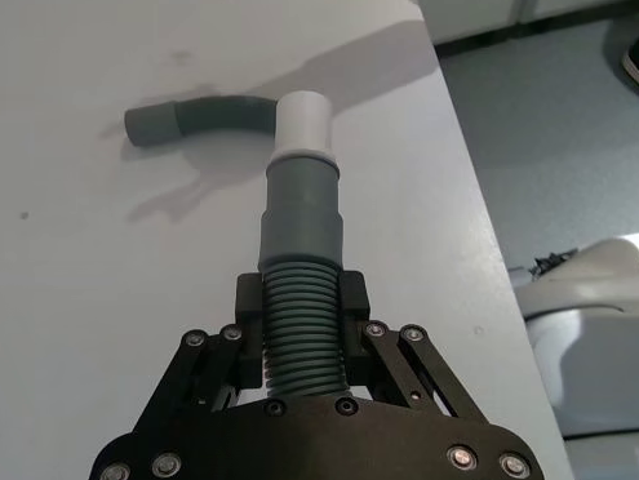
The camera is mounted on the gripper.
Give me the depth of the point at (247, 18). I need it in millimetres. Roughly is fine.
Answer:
408
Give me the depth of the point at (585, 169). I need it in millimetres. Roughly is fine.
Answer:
1182
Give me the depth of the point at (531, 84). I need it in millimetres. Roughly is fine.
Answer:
1303
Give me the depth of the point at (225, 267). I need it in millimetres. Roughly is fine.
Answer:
313
